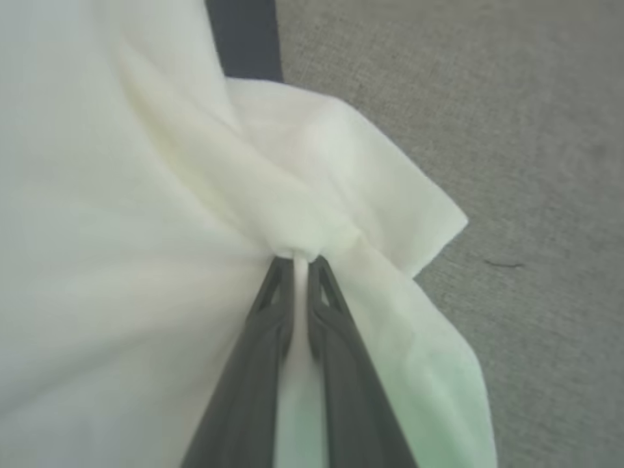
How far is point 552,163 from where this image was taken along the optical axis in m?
0.121

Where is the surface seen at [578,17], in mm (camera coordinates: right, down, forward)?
(110, -89, 134)

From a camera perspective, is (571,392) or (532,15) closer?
(571,392)

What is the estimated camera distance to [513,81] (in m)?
0.124

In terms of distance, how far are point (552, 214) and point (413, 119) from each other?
5.9cm

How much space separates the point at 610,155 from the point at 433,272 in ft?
0.274

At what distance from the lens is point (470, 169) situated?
0.384 ft

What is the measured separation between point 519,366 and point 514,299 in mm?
22

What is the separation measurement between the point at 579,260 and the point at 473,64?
81 millimetres

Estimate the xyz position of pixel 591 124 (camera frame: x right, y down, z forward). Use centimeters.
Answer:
(10.5, -4.1, 12.5)

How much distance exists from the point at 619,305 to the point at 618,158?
5.4 centimetres

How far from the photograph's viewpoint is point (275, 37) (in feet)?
0.388

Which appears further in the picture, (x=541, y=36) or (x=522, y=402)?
(x=541, y=36)

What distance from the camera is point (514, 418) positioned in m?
0.107

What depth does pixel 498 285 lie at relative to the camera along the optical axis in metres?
0.112

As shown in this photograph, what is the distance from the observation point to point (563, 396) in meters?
0.109

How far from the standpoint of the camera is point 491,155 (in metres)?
0.119

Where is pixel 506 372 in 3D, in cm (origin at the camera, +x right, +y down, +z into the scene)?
(6.3, 4.5, 10.9)

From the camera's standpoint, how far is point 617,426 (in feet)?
0.362

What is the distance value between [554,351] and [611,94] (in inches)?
4.00
